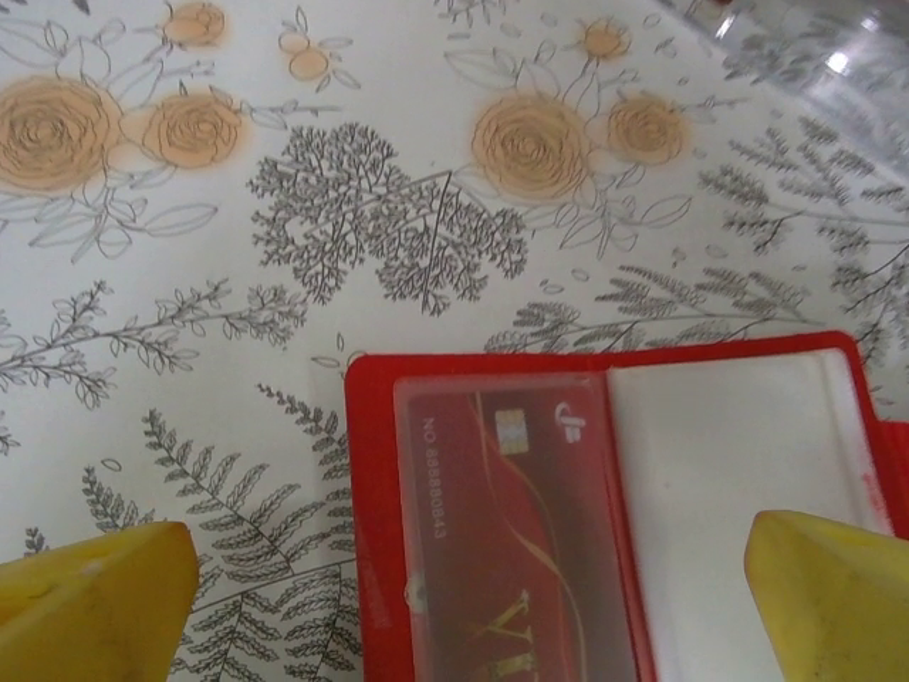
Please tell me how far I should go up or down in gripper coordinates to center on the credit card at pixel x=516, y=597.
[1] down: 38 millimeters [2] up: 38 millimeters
[1] down: 38 millimeters
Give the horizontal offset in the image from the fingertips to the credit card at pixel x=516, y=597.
right: 11 millimeters
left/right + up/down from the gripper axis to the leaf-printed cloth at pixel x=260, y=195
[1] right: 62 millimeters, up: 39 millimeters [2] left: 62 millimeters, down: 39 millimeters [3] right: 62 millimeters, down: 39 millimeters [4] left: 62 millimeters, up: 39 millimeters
[4] left: 62 millimeters, up: 39 millimeters
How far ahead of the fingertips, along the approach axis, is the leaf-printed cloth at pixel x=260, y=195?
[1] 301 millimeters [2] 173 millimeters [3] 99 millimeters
[3] 99 millimeters
